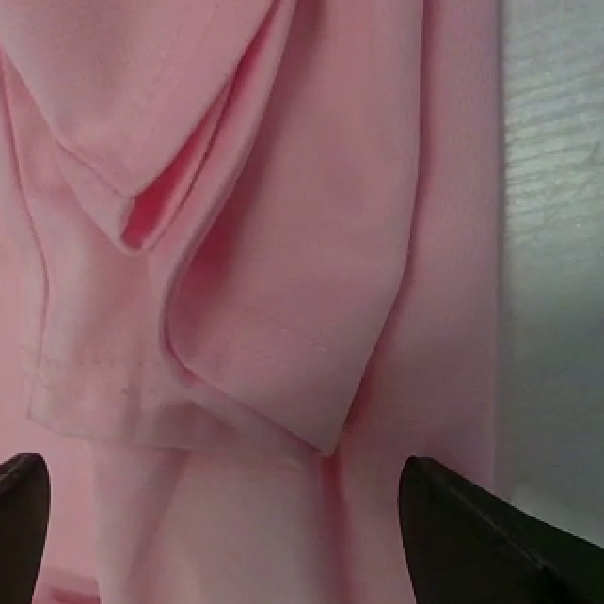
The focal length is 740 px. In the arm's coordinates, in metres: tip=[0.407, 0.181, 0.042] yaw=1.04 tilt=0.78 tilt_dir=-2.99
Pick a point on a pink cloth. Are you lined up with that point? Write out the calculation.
Pink cloth: pixel (166, 168)
Going straight down, the gripper lands at: (257, 431)
Error right in the image ≈ -0.026 m
Error up in the image ≈ 0.056 m
Image right, in the arm's axes = (cos(yaw), sin(yaw)) = (cos(1.04), sin(1.04)) = (0.506, 0.862)
Image up, in the arm's axes = (-sin(yaw), cos(yaw)) = (-0.862, 0.506)
Move = error right × image right + error up × image up = -0.026 × (0.506, 0.862) + 0.056 × (-0.862, 0.506) = (-0.061, 0.006) m
Goal = tip + move = (0.407, 0.181) + (-0.061, 0.006) = (0.346, 0.187) m
Distance to move = √((-0.061)² + 0.006²) = 0.061 m
Lined up (within 0.02 m)? 0.061 ≥ 0.02, so no
